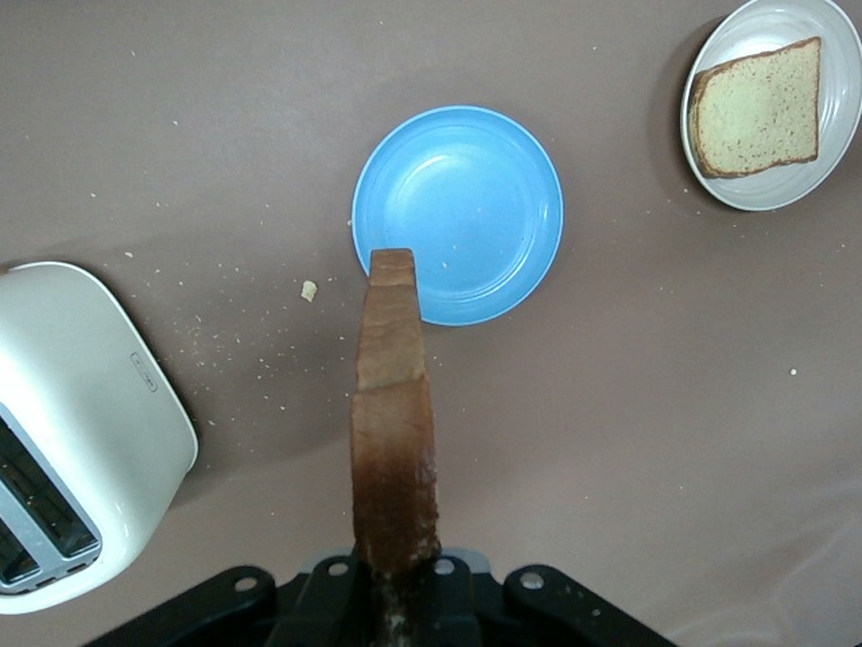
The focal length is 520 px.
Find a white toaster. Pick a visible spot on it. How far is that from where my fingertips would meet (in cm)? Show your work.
Where the fingertips would meet: at (403, 526), depth ≈ 16.4 cm
White toaster: at (97, 432), depth ≈ 35.7 cm
Ahead = object depth − fingertip depth = 35.7 − 16.4 = 19.3 cm
Right of the fingertips ≈ -22.3 cm
Down from the fingertips ≈ 0.9 cm
Total distance = √(ahead² + right² + down²) = √(19.3² + (-22.3)² + 0.9²) = 29.5 cm
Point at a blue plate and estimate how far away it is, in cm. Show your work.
Pixel: (459, 188)
Opposite edges: (379, 146), (541, 278)
Size in the image = √((541 − 379)² + (278 − 146)²) = 209 px
Physical size ≈ 19.7 cm
Depth = focal length × physical size / size in the image = 520 × 19.7 / 209 = 49.0 cm
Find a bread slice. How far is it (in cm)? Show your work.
Pixel: (752, 113)
Opposite edges: (748, 57), (773, 166)
Size in the image = √((773 − 748)² + (166 − 57)²) = 112 px
Physical size ≈ 10.7 cm
Depth = focal length × physical size / size in the image = 520 × 10.7 / 112 = 49.7 cm
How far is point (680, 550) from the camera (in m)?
0.68
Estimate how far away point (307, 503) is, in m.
0.56
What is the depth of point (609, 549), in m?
0.66
